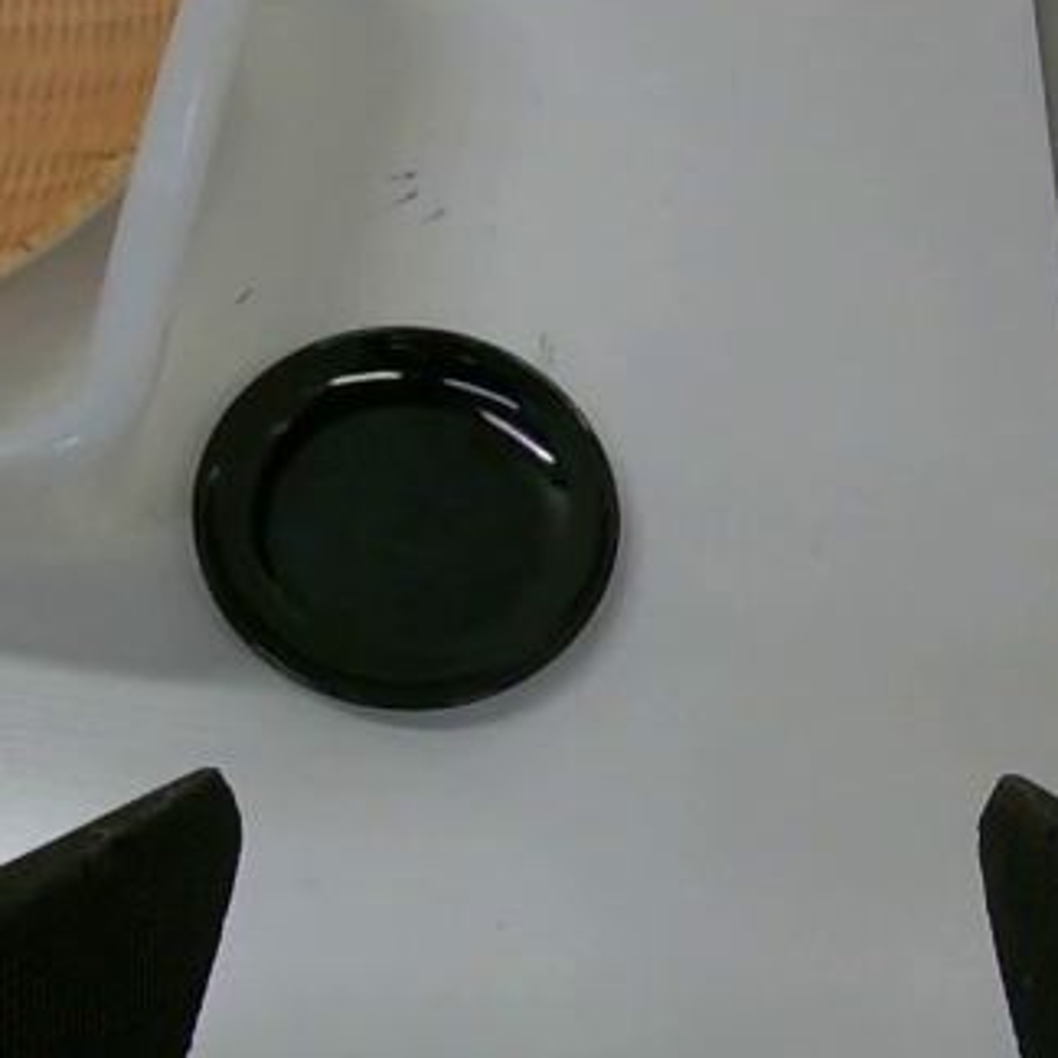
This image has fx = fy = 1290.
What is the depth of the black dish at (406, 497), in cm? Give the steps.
True span ≈ 14.7 cm
Opposite edges: (194, 519), (618, 519)
Span in pixels = 618 - 194 = 424 px
Depth = focal length · true span / span in pixels = 1290 · 14.7 / 424 = 44.7 cm
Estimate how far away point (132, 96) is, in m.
0.466
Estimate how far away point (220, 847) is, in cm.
14.5
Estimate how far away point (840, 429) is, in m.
0.518
